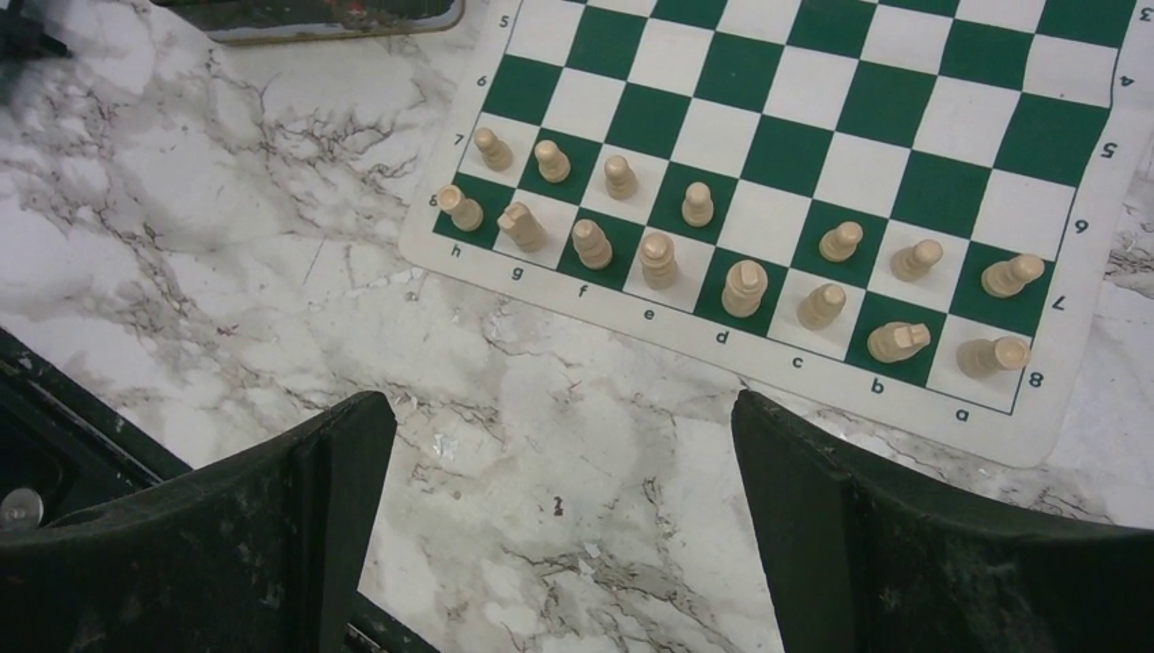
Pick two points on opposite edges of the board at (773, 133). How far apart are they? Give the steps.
True span ≈ 33.2 cm
Edge pixels: (482, 37), (1110, 246)
Span in pixels = sqrt((1110 - 482)^2 + (246 - 37)^2) = 662 px
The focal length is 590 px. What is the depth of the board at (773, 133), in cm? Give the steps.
Depth = focal length * true span / span in pixels = 590 * 33.2 / 662 = 29.6 cm
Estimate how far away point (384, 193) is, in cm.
33.7
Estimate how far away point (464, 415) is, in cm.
30.9
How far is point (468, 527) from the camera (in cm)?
30.0
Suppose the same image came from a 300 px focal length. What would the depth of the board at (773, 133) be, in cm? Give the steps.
Depth = focal length * true span / span in pixels = 300 * 33.2 / 662 = 15.0 cm
